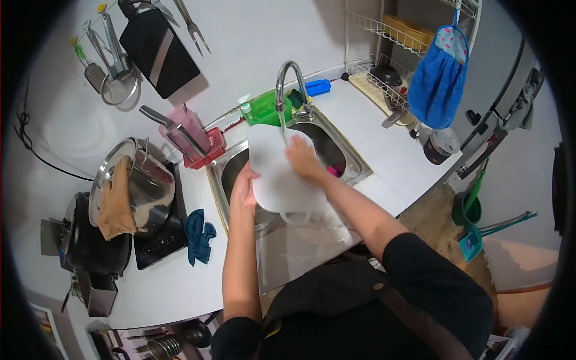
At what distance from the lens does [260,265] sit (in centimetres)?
46.8

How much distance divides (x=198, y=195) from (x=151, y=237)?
233 mm

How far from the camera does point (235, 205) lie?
39.2 cm

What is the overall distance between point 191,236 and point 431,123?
2.626 feet

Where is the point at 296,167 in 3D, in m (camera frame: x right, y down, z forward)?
(0.026, -0.058, 0.459)

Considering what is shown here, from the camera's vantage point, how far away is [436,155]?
441mm

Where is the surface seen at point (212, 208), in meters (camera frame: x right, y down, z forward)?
(-0.238, 0.058, 0.564)

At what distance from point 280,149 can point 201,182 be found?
1.062 ft

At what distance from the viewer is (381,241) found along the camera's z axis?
27.5 centimetres

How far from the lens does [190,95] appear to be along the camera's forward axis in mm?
481

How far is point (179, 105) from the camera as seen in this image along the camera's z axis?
0.488 m

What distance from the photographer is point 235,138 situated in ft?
2.175

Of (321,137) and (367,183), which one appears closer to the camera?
(367,183)

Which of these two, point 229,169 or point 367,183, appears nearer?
point 367,183

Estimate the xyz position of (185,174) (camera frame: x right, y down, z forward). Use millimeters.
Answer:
(-397, -63, 649)

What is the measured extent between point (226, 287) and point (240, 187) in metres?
0.218

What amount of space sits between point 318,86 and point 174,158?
65.2cm

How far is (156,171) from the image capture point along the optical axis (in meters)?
0.540

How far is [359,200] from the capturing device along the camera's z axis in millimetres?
356

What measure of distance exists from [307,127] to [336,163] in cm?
17.7
